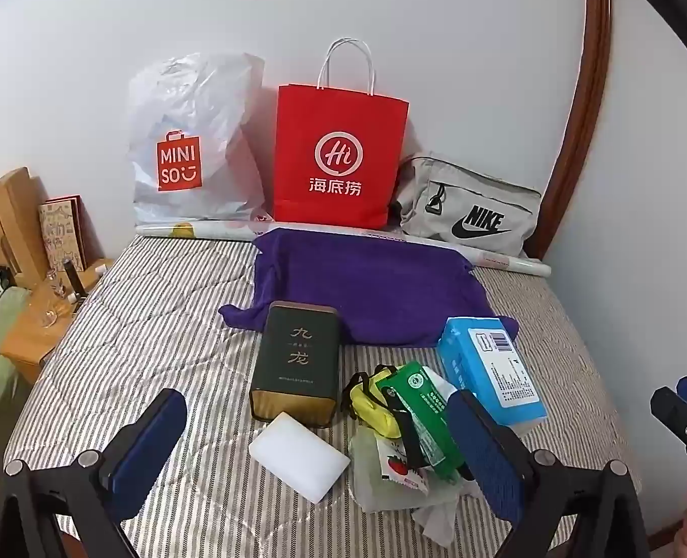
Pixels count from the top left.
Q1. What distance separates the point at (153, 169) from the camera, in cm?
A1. Approximately 45.0 cm.

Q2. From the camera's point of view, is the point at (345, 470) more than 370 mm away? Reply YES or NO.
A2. NO

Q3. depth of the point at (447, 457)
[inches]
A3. Its depth is about 9.6 in.

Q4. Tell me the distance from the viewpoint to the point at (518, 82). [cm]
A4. Roughly 53.7 cm from the viewpoint.

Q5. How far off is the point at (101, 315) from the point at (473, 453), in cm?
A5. Roughly 47.1 cm.

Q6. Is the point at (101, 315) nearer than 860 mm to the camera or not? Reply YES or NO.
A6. YES

